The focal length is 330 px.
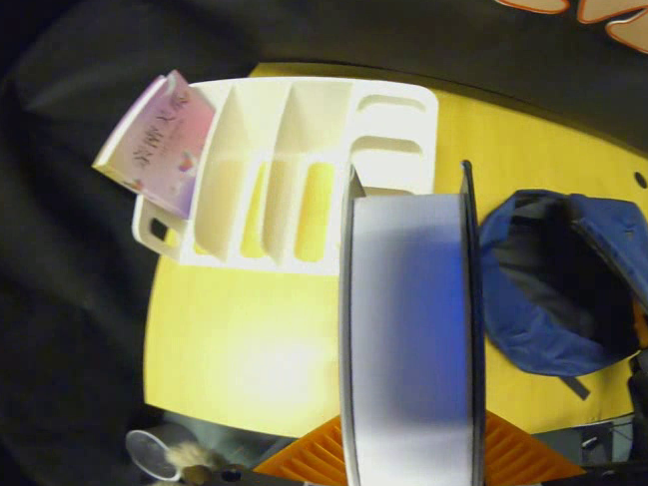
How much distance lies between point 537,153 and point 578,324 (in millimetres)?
410

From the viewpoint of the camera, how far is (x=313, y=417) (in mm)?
423

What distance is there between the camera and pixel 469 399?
6.8cm

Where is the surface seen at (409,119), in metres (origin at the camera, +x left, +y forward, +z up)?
(-0.095, 0.358, 0.175)

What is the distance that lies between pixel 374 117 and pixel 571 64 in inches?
15.19

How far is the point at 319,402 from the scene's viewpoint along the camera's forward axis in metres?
0.428

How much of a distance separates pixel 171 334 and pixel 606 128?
100.3 cm

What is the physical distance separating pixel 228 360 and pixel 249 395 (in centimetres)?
6.8

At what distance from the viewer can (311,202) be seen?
20.71 inches

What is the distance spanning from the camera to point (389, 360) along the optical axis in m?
0.078

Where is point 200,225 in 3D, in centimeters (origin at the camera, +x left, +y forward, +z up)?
(15.5, 37.5, 2.7)

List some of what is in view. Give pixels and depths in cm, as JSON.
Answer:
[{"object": "white book", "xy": [407, 375], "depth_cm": 7.5}, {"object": "schoolbag", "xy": [568, 289], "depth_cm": 41.3}, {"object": "tabletop", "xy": [230, 345], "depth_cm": 46.2}, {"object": "bookshelf", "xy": [280, 171], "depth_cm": 42.9}]

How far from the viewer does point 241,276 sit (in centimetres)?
49.3

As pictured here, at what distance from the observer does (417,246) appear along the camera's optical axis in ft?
0.289

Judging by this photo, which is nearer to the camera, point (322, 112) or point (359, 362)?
point (359, 362)

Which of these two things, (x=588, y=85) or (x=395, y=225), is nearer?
(x=395, y=225)

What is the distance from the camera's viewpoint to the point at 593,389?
37.8cm

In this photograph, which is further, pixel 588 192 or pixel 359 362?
pixel 588 192
